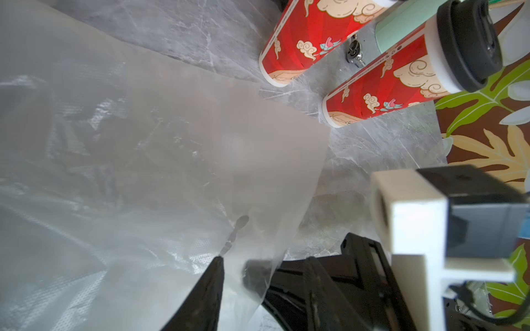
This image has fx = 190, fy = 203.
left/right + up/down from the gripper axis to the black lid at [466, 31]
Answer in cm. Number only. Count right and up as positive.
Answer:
(+17.7, +11.2)
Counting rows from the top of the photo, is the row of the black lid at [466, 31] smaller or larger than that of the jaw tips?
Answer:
smaller
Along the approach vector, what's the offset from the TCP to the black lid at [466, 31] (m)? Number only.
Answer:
0.131
